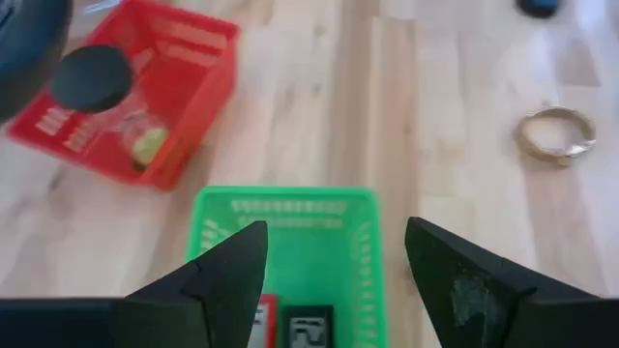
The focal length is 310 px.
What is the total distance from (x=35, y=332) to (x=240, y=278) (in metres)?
0.044

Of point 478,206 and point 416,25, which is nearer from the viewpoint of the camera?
point 478,206

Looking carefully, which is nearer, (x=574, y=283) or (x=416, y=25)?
(x=574, y=283)

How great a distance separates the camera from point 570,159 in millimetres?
266

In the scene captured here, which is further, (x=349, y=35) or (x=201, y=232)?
(x=349, y=35)

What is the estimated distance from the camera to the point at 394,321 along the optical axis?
0.720 feet

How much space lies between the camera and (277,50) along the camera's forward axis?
0.318 meters

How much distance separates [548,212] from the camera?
0.823 ft

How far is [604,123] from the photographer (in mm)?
284

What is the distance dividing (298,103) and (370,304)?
187 millimetres

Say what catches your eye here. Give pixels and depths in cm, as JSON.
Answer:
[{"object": "green basket", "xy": [291, 243], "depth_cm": 23.8}]

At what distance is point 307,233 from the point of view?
24.0 cm

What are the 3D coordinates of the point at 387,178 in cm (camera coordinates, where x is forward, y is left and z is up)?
(26.3, -6.4, -0.1)

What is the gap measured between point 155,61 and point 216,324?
31.3cm

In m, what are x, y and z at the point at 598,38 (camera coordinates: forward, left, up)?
(0.325, -0.301, 0.146)

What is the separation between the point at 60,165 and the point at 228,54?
0.571 feet

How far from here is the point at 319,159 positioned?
0.270 meters

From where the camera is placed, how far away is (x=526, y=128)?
11.09 inches
